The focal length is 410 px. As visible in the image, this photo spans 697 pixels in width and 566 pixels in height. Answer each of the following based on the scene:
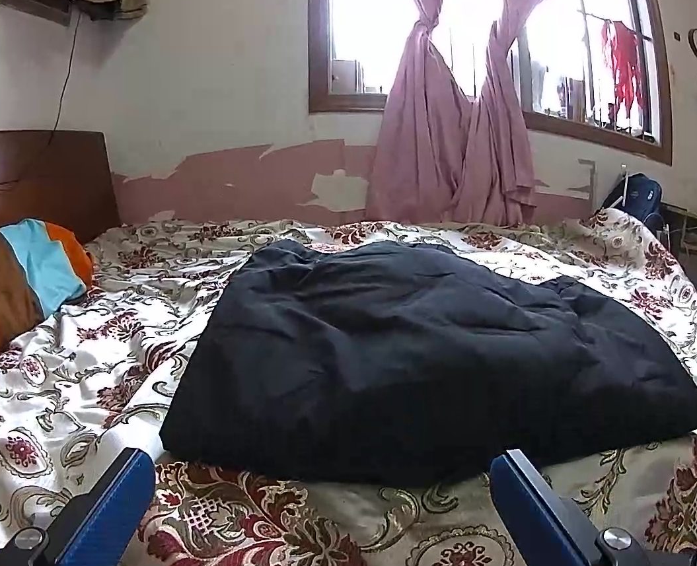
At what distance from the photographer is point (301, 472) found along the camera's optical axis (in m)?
0.28

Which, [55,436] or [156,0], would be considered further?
[156,0]

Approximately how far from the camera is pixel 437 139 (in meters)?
1.54

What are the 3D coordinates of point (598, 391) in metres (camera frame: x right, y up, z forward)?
(0.211, -0.083, 0.286)

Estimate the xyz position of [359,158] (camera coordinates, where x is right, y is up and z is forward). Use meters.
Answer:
(0.047, 0.511, 1.615)

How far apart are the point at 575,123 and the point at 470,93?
1.588 ft

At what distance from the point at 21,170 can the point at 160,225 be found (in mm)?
592

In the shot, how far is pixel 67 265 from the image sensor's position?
848mm

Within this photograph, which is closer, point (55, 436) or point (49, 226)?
point (55, 436)

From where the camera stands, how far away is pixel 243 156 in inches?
63.29

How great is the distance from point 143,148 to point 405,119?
112.2 cm

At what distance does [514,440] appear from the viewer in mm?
282

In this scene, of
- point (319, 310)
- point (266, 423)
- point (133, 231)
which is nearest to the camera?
point (266, 423)

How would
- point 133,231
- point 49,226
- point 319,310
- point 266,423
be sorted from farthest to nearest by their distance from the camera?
point 133,231
point 49,226
point 319,310
point 266,423

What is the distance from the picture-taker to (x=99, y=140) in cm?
130.4

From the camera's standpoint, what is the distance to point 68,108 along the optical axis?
1178 mm

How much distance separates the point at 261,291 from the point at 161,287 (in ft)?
2.12

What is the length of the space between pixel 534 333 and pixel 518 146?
55.09 inches

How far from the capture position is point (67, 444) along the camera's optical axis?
1.019ft

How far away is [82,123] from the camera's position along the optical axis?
51.43 inches

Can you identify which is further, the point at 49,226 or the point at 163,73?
the point at 163,73

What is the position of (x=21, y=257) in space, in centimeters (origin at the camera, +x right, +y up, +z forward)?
(-74.8, 8.7, 72.0)

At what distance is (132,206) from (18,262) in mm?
996
